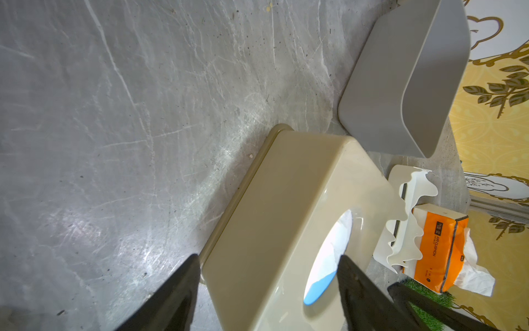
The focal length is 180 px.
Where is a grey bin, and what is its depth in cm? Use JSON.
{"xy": [399, 93], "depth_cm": 19.9}
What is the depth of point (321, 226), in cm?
14.8
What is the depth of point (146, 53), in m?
0.15
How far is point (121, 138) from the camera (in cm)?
15.1
